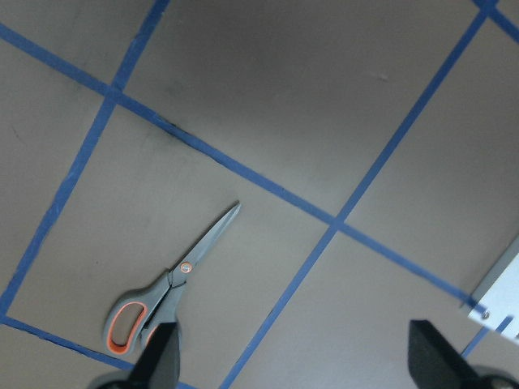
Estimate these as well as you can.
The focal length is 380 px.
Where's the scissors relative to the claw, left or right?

left

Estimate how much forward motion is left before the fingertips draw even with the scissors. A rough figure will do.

around 20 cm

